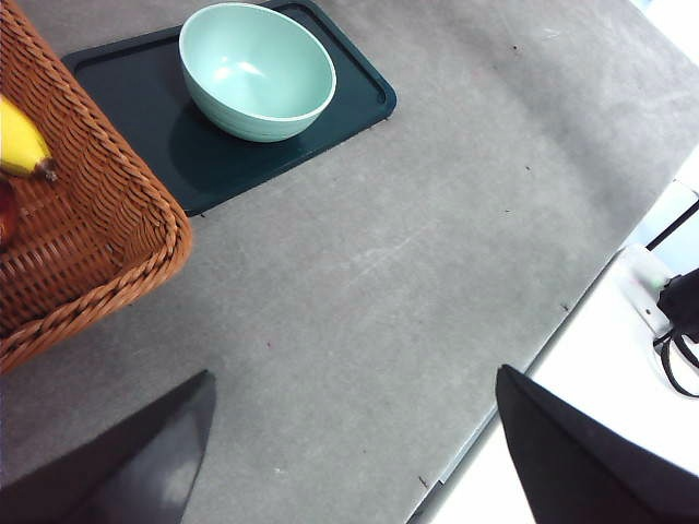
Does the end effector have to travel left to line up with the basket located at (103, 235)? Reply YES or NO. YES
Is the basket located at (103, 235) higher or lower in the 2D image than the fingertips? higher
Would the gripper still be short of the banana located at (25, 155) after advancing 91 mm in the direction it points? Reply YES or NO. YES
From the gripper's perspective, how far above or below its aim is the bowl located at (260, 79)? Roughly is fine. up: 69 mm
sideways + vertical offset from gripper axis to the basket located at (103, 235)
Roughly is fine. left: 168 mm / down: 26 mm
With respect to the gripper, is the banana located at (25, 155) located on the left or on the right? left
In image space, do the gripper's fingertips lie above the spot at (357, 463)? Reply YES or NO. YES
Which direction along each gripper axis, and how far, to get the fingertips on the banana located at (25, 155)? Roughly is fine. left: 198 mm / up: 27 mm / forward: 194 mm
